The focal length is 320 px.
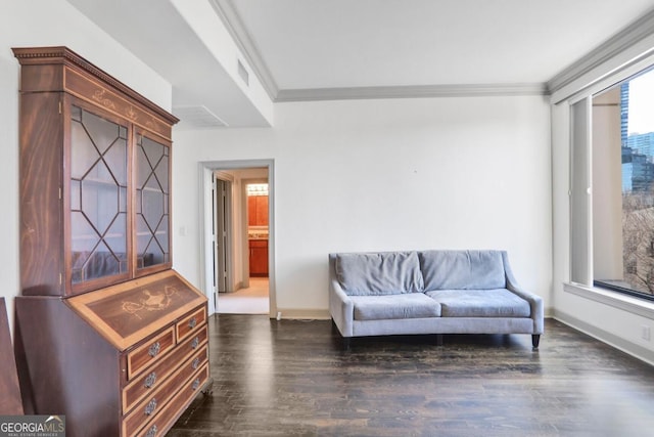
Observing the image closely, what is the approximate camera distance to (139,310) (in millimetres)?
1772

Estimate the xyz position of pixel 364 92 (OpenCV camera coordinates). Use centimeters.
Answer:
(47, -158, 404)

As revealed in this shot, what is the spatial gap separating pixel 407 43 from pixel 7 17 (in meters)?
2.81

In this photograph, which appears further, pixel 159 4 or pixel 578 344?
pixel 578 344

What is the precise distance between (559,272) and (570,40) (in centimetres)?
257

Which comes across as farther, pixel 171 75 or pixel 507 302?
pixel 507 302

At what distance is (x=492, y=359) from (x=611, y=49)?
315cm

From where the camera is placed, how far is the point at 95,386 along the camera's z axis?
4.85ft

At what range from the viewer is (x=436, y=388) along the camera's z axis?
2.46m

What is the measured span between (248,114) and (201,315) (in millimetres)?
2292

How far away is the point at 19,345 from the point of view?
4.83 ft

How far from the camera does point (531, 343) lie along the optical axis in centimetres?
326

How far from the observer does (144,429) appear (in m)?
1.64

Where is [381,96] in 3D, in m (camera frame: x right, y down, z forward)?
(0.69, -1.53, 4.06)

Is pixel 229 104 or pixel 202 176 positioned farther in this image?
pixel 202 176

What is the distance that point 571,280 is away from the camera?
150 inches

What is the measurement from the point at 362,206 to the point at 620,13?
2.89 m

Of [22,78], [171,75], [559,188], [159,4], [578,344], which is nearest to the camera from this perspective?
[22,78]

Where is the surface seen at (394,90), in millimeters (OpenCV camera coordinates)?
(849, -1596, 4023)

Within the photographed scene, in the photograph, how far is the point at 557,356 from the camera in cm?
298

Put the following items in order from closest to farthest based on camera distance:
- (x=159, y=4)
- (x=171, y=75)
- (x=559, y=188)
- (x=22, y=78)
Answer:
(x=22, y=78) < (x=159, y=4) < (x=171, y=75) < (x=559, y=188)

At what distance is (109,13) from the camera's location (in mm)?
1837

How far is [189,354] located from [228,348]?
121cm
